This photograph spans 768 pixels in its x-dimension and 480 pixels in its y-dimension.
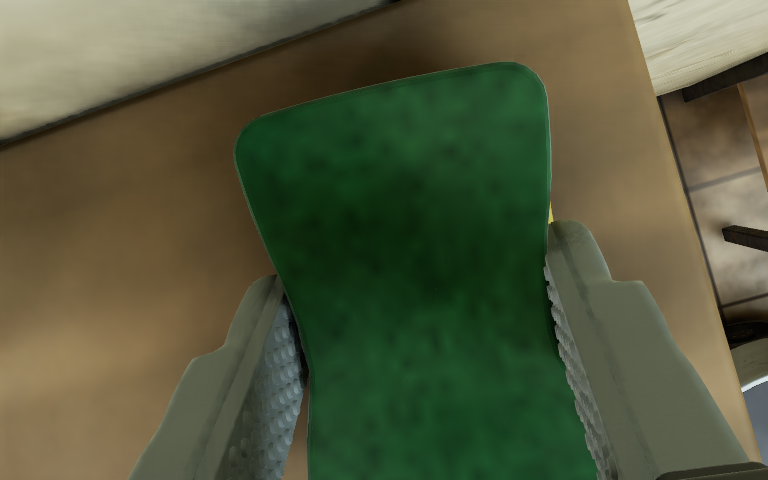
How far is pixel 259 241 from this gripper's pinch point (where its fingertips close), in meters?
0.053

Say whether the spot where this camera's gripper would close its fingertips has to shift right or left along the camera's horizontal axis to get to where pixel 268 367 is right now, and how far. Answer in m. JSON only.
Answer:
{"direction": "left", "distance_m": 0.029}

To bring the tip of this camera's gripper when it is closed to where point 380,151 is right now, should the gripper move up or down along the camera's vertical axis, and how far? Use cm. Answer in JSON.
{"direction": "up", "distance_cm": 2.8}

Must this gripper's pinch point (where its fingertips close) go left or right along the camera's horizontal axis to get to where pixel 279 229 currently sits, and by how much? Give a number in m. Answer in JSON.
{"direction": "left", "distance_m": 0.029}

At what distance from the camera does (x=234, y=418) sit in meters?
0.107

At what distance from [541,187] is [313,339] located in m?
0.054

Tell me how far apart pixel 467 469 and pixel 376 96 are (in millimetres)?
77

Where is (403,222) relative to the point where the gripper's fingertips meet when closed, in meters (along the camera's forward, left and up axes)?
(-0.017, 0.004, 0.014)

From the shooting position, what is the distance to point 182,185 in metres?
0.185

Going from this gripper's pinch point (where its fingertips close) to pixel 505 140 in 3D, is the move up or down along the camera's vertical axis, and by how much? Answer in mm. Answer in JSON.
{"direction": "up", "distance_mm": 30}

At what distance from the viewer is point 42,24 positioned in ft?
0.410

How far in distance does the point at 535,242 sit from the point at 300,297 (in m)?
0.047

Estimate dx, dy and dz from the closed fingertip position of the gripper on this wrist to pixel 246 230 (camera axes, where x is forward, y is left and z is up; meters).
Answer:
(0.032, 0.045, 0.013)

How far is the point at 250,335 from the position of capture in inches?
5.10

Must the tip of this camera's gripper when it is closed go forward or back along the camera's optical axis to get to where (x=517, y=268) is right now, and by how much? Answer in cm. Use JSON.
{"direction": "back", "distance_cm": 2.0}

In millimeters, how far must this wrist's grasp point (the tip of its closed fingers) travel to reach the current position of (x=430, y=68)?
58

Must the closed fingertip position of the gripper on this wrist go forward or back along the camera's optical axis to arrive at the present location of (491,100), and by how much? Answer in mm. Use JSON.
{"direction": "back", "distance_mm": 22}

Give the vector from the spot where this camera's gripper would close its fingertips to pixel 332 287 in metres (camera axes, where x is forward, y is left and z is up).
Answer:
(-0.015, 0.018, 0.001)

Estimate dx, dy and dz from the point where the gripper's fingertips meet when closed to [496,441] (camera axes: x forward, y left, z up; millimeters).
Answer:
(-15, -15, -30)

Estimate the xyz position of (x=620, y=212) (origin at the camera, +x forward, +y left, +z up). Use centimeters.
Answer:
(17.0, -5.9, 0.7)
